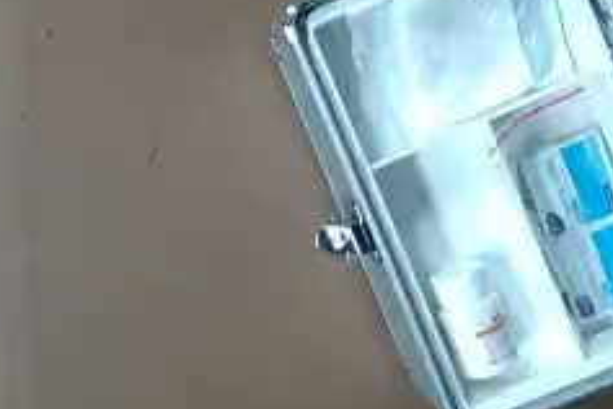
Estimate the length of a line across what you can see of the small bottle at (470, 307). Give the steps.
True size: about 6.0 cm
Edges: (455, 267), (497, 373)
Apparent size = sqrt((497 - 455)^2 + (373 - 267)^2) = 114 px
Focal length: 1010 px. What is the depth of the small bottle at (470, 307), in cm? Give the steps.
Depth = focal length * true size / apparent size = 1010 * 6.0 / 114 = 53.2 cm
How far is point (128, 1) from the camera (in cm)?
62.9
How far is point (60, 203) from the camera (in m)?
0.639
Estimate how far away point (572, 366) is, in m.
0.531
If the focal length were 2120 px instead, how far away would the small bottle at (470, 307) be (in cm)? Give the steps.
Depth = focal length * true size / apparent size = 2120 * 6.0 / 114 = 111.6 cm
